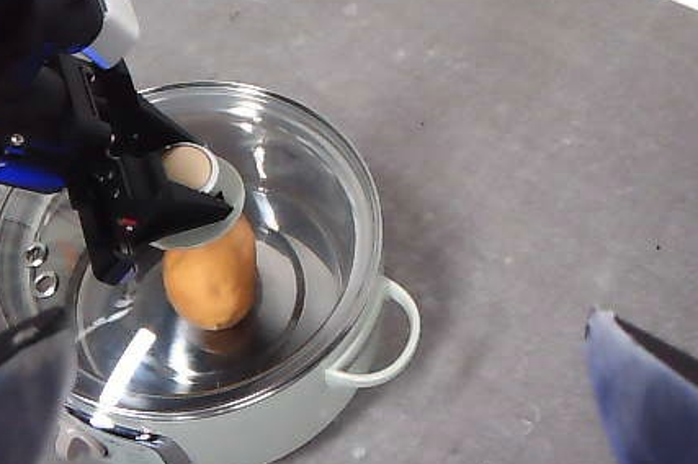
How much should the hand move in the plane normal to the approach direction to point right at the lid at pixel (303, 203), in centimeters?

2.0 left and 13.5 down

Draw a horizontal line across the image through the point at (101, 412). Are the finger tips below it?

No

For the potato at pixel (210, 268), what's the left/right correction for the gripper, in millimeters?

79 left

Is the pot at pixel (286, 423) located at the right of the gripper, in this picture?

No

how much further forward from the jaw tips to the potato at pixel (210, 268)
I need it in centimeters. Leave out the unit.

31.4

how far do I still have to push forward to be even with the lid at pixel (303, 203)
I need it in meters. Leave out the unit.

0.379

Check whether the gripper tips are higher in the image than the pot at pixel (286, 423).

Yes

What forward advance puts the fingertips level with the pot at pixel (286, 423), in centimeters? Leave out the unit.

25.0

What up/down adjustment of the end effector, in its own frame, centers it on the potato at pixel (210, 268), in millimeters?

154 down

